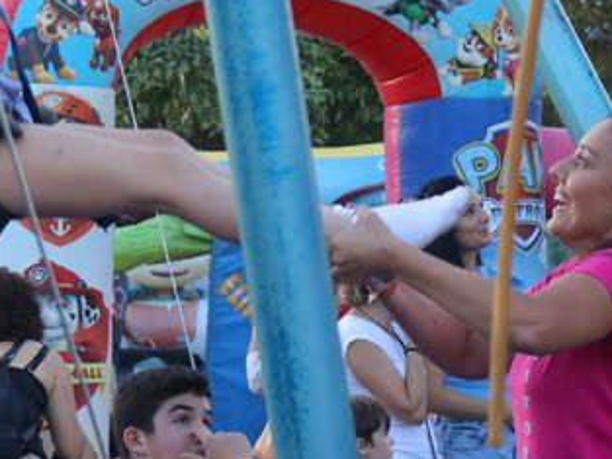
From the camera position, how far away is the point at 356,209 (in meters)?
3.45

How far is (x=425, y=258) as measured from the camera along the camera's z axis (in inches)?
128

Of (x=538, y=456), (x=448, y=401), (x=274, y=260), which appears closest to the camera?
(x=274, y=260)

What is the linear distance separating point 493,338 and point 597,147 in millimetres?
545

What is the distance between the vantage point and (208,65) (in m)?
20.3

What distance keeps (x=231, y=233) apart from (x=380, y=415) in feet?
7.66

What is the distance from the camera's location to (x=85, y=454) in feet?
23.0

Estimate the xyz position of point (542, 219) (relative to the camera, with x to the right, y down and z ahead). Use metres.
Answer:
(1.06, -0.05, 10.22)

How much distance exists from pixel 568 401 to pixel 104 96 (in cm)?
678

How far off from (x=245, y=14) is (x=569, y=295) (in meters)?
0.72

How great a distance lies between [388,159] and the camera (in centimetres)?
1091

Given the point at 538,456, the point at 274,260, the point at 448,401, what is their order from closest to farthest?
the point at 274,260, the point at 538,456, the point at 448,401

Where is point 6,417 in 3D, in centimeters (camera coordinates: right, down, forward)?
(-85, 53, 638)

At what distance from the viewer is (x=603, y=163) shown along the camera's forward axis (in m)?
3.54

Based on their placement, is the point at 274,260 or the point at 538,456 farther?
the point at 538,456

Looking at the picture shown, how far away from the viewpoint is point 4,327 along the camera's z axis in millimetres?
6559

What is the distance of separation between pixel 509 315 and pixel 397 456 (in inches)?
133

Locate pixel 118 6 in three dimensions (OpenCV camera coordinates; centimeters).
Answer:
(-84, -100, 1010)

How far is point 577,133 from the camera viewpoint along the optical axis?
4477 millimetres

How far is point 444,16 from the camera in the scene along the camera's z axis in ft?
35.2

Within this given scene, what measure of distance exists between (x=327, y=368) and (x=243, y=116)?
1.14 ft

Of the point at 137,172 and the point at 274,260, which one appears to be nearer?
the point at 274,260
